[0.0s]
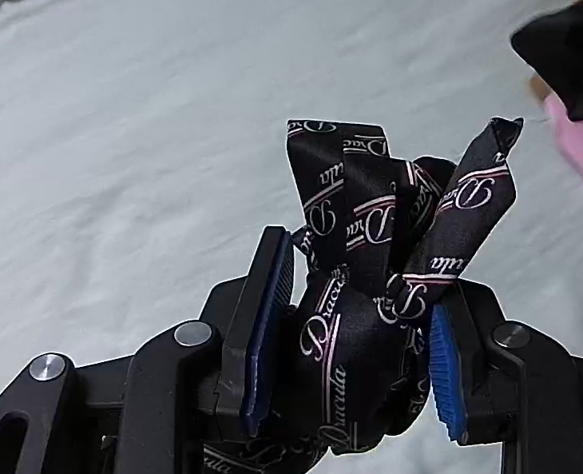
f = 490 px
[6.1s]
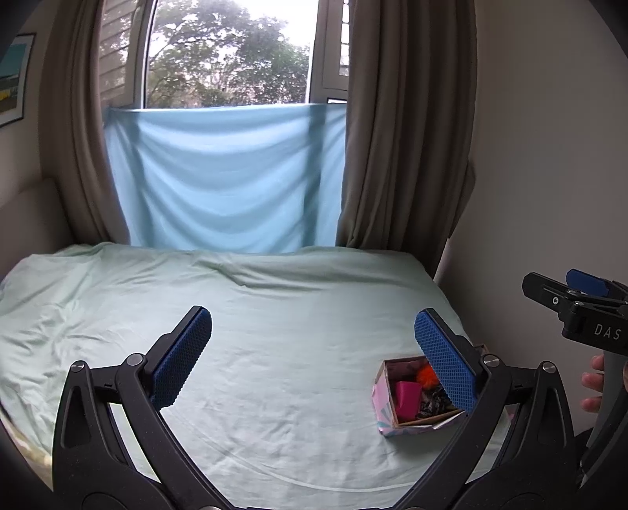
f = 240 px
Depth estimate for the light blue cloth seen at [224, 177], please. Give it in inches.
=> 40.2 inches
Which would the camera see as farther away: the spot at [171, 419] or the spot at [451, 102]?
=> the spot at [451, 102]
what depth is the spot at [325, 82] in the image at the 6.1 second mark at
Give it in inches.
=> 35.2 inches
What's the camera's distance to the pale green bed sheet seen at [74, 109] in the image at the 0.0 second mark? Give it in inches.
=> 14.3 inches
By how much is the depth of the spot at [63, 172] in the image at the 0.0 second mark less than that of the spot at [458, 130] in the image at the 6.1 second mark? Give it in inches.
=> 17.2 inches
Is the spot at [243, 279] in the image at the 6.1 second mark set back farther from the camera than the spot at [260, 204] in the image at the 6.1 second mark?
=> no
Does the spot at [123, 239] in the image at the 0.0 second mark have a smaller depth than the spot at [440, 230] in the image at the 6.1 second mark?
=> yes
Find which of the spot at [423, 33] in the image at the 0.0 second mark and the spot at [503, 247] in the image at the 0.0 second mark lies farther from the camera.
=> the spot at [423, 33] in the image at the 0.0 second mark
